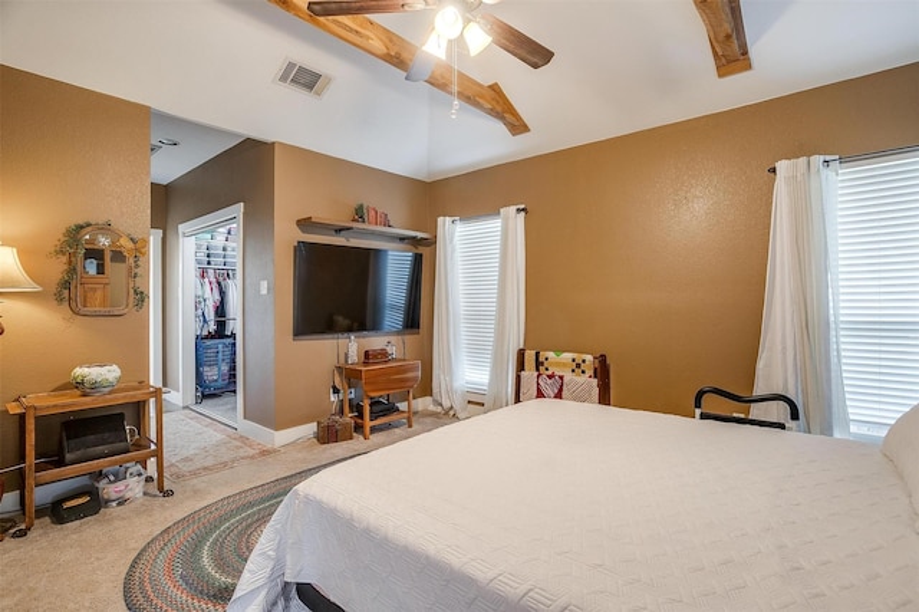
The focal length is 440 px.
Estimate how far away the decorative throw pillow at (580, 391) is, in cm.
361.3
